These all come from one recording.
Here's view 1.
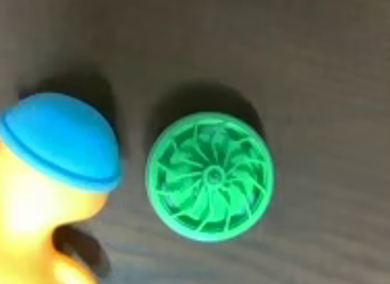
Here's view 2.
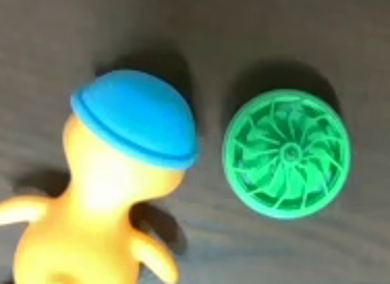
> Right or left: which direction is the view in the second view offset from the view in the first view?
left
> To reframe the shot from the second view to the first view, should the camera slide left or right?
right
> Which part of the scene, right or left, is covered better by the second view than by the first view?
left
